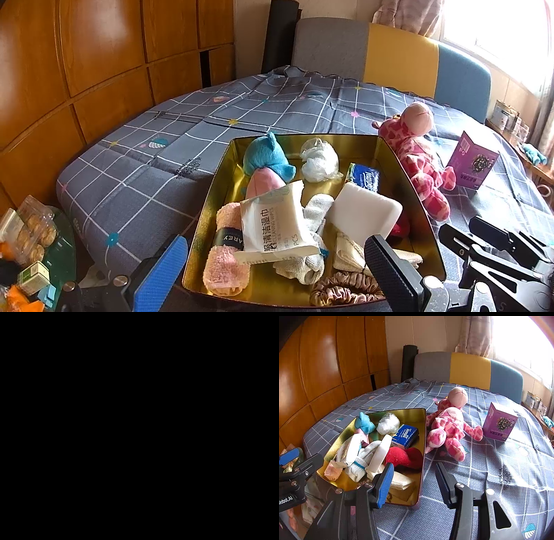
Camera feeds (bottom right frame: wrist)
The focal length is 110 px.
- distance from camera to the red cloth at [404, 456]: 21.2 cm.
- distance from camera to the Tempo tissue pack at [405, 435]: 26.8 cm.
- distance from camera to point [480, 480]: 20.0 cm.
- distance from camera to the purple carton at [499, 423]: 25.9 cm.
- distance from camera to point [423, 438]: 29.9 cm.
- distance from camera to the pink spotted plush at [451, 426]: 25.3 cm.
